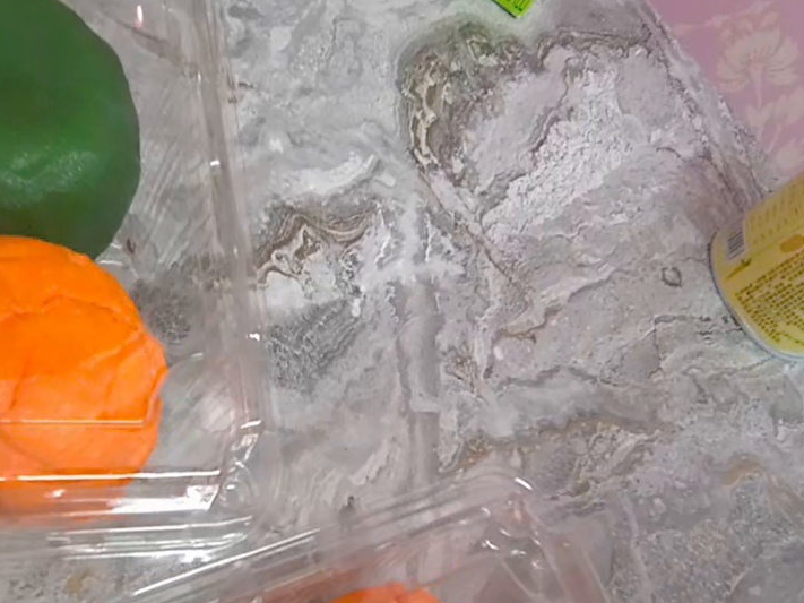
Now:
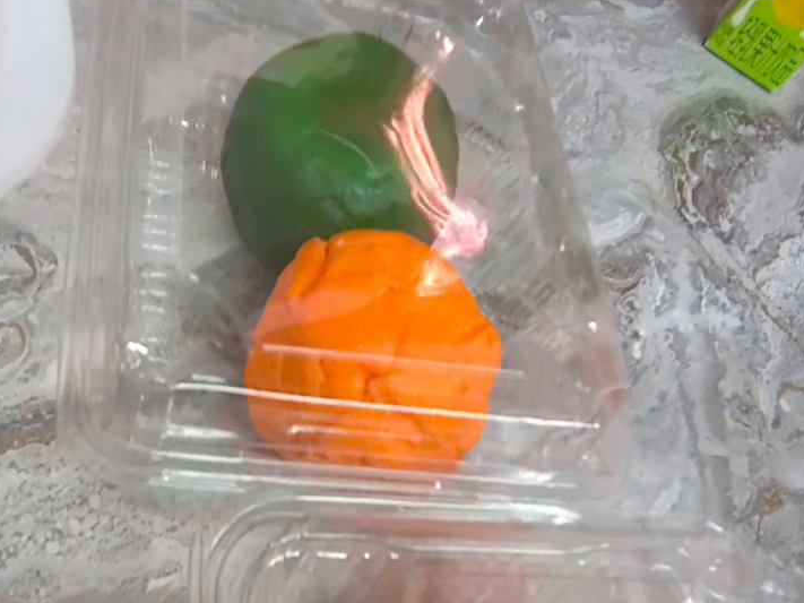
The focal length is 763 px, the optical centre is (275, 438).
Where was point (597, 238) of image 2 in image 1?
[321, 190]
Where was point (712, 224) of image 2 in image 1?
[444, 165]
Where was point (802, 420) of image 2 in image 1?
[513, 367]
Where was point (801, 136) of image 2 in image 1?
[541, 65]
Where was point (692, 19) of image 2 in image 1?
out of view
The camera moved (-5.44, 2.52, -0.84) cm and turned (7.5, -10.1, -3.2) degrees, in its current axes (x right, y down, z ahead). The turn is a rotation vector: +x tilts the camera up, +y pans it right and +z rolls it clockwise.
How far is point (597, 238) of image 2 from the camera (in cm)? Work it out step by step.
Same point in image 1: (321, 190)
Lens distortion: small, but non-square pixels can throw off triangulation
Depth ≈ 30.8 cm
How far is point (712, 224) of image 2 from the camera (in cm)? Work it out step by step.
Same point in image 1: (444, 165)
Lens distortion: small, but non-square pixels can throw off triangulation
Depth ≈ 33.1 cm
